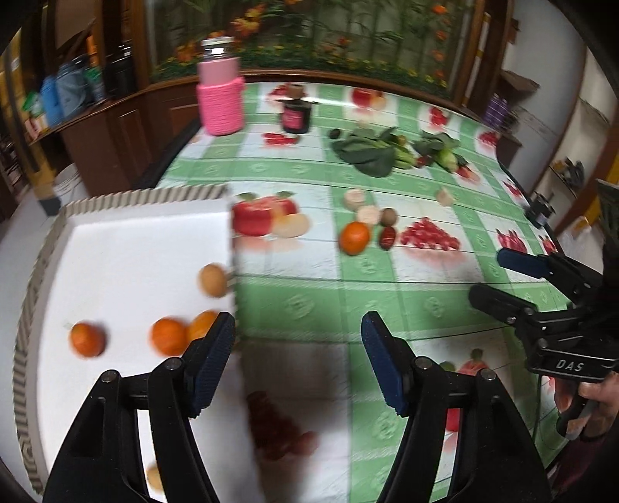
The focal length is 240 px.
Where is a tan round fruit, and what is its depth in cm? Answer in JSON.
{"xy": [212, 279], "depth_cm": 17.9}
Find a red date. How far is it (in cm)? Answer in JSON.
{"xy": [387, 238], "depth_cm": 23.6}
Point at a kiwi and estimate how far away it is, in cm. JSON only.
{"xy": [389, 216], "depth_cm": 25.0}
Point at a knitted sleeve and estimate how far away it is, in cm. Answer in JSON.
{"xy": [220, 87], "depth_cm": 30.4}
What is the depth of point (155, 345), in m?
0.141
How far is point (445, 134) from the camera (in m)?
0.396
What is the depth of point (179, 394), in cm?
6.2
